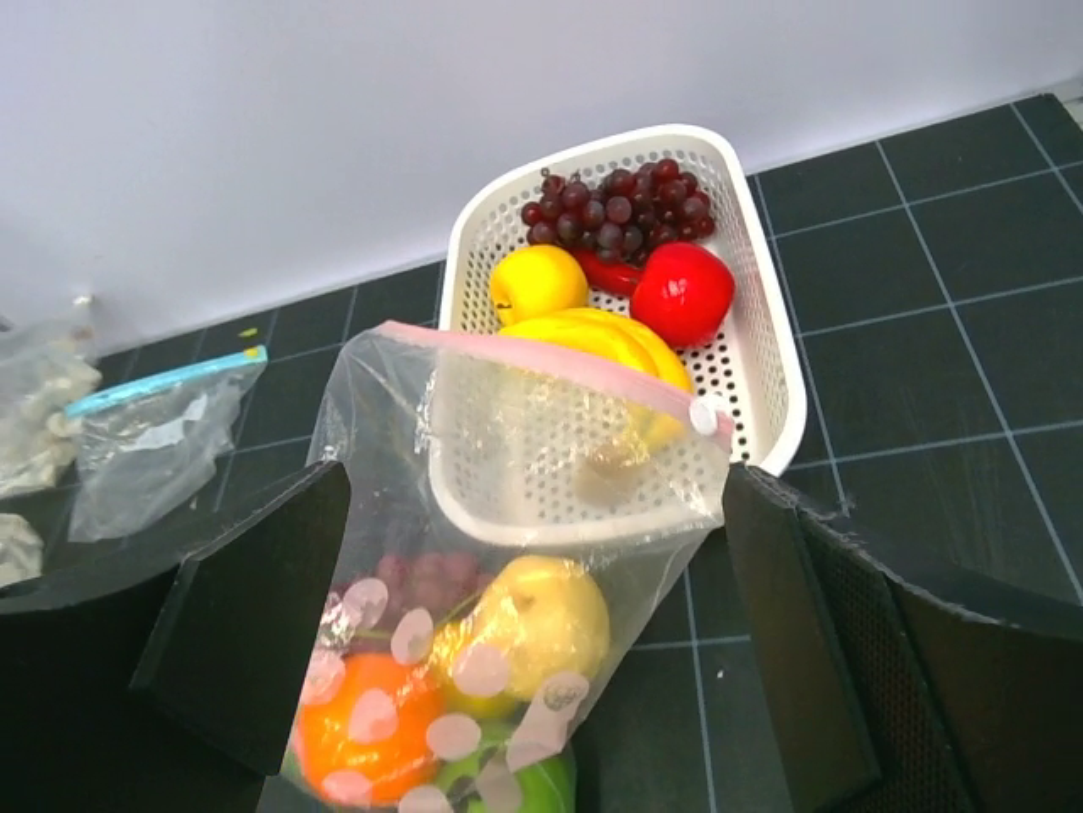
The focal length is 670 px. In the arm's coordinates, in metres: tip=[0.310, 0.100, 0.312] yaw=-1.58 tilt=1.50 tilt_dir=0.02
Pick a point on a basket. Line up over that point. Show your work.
Basket: pixel (747, 368)
Where the gripper would land: (720, 724)
Gap right in the image: about 0.055 m
Gap up in the image: about 0.235 m
Image right, in the arm's axes = (cos(yaw), sin(yaw)) = (cos(-1.58), sin(-1.58)) = (-0.009, -1.000)
Image up, in the arm's axes = (-sin(yaw), cos(yaw)) = (1.000, -0.009)
Move = gap right * image right + gap up * image up = 0.055 * (-0.009, -1.000) + 0.235 * (1.000, -0.009) = (0.235, -0.057) m
New position = tip + move = (0.310, 0.100) + (0.235, -0.057) = (0.545, 0.043) m
Distance to move = sqrt(0.235^2 + (-0.057)^2) = 0.242 m
Lined up before the move (within 0.02 m)? 0.242 >= 0.02, so no
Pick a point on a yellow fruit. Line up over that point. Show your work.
Yellow fruit: pixel (538, 280)
Where the gripper would land: (720, 724)
Gap right in the image: about -0.084 m
Gap up in the image: about 0.309 m
Image right, in the arm's axes = (cos(yaw), sin(yaw)) = (cos(-1.58), sin(-1.58)) = (-0.009, -1.000)
Image up, in the arm's axes = (-sin(yaw), cos(yaw)) = (1.000, -0.009)
Move = gap right * image right + gap up * image up = -0.084 * (-0.009, -1.000) + 0.309 * (1.000, -0.009) = (0.310, 0.081) m
New position = tip + move = (0.310, 0.100) + (0.310, 0.081) = (0.620, 0.181) m
Distance to move = sqrt(0.310^2 + 0.081^2) = 0.320 m
Lined up before the move (within 0.02 m)? 0.320 >= 0.02, so no
